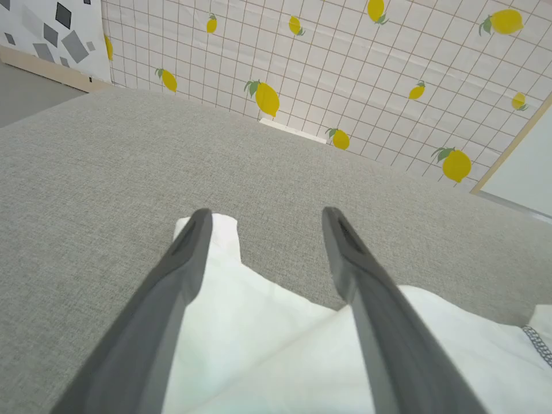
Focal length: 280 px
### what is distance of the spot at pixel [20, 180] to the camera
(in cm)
20.9cm.

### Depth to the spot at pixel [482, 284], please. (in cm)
23.5cm.

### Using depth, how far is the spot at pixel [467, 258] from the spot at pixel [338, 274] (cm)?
22.1cm.

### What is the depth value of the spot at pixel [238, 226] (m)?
0.219m.

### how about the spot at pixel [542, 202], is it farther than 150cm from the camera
No.

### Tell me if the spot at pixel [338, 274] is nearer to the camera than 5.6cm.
No.

